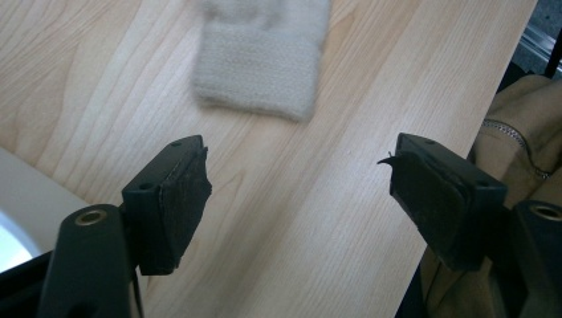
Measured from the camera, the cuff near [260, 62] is 18 centimeters away.
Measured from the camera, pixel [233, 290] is 16 centimeters away.
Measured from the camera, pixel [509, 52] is 22 centimeters away.
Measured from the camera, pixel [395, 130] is 19 centimeters away.
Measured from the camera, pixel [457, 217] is 7 centimeters away.
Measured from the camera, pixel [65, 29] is 18 centimeters away.
